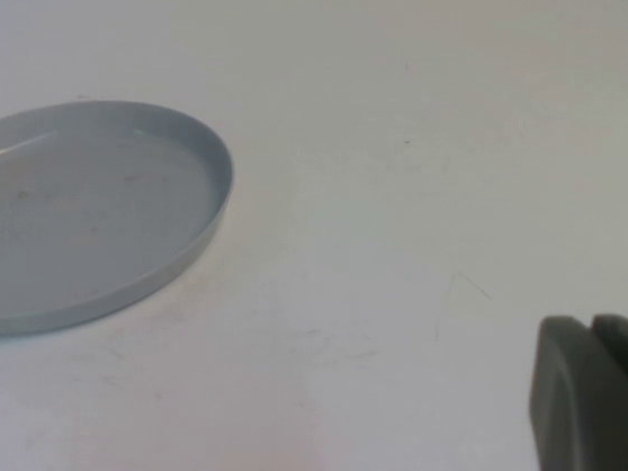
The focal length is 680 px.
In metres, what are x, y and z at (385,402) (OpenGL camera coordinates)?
(0.033, -0.078, -0.316)

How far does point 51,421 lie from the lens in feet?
1.038

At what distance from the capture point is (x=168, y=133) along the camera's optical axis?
497 millimetres

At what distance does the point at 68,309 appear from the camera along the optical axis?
35.2 cm

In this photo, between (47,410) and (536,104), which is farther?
(536,104)

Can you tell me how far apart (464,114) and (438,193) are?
10.3cm

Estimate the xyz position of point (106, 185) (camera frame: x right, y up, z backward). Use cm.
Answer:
(-13.8, 3.3, -46.0)

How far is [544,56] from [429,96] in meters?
0.119

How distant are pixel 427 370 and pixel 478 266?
0.269ft

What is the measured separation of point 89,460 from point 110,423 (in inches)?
0.76

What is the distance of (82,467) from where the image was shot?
0.298 m

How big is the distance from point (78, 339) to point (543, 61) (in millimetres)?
430

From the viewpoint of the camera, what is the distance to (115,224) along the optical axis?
0.427 metres

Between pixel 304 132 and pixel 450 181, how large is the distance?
0.119 meters

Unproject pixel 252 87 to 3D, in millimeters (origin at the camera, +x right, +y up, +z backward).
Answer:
(-50, 121, -560)

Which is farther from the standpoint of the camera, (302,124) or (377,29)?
(377,29)

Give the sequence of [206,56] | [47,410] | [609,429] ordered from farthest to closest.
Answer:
[206,56], [47,410], [609,429]

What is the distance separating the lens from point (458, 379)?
32.5 cm

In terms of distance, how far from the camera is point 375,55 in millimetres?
596

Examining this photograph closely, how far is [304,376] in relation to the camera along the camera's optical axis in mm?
329

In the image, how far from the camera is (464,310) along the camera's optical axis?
1.176 ft

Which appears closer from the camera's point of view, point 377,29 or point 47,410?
point 47,410

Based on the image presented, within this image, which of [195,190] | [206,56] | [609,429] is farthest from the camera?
[206,56]
